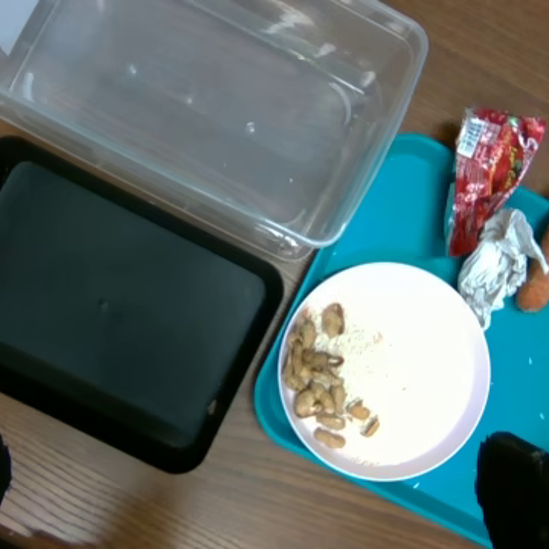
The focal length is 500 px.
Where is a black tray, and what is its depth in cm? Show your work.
Pixel: (78, 298)
Endpoints: (37, 408), (140, 201)
Size in pixels = sqrt((140 - 37)^2 + (408 - 201)^2) = 231 px
Real size ≈ 19.8 cm
Distance = focal length * real size / size in pixels = 500 * 19.8 / 231 = 42.9 cm
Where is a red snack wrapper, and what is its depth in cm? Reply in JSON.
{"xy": [497, 144], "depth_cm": 42.4}
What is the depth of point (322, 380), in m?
0.422
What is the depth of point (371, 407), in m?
0.433
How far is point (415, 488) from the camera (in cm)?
44.2
